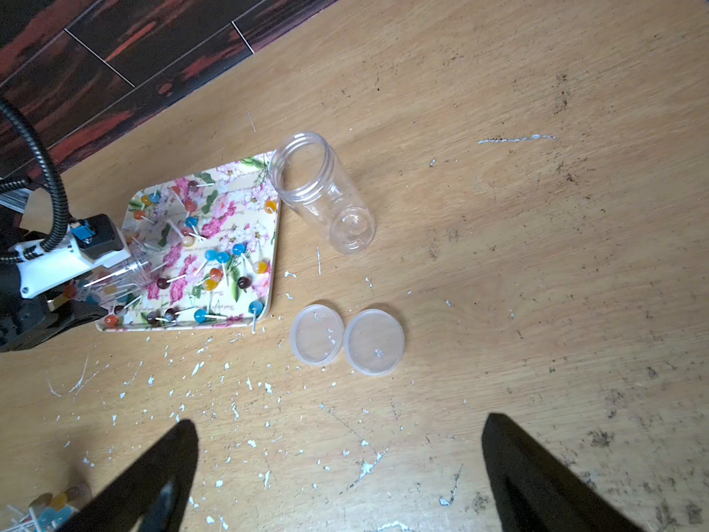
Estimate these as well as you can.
Judging by depth only, is the spot at pixel (500, 55) nearer to the viewer than the empty jar at (321, 193)?
1) No 2) Yes
Answer: 1
Is it more than 20 centimeters from the camera to the floral tray at (248, 193)?
1) Yes 2) No
Answer: 1
the spot at pixel (249, 511) further than 40 centimeters from cam
1) Yes 2) No
Answer: 2
Please determine how far apart the spot at pixel (249, 511) and the empty jar at (321, 193) are.
1) 17 centimeters 2) 27 centimeters
Answer: 2
